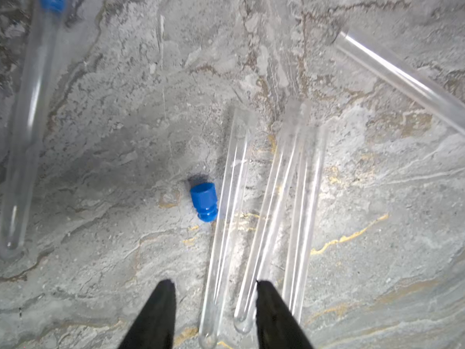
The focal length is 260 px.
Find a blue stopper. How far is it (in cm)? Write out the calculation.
Pixel: (203, 191)
Opposite edges: (201, 184), (209, 222)
Apparent size = √((209 - 201)² + (222 - 184)²) = 39 px
Actual size ≈ 2.3 cm
Depth = focal length · actual size / apparent size = 260 · 2.3 / 39 = 15.3 cm
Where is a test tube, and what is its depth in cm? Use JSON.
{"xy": [352, 40], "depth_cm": 17.2}
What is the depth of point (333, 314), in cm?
18.8
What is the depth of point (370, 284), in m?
0.189
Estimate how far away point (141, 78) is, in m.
0.162
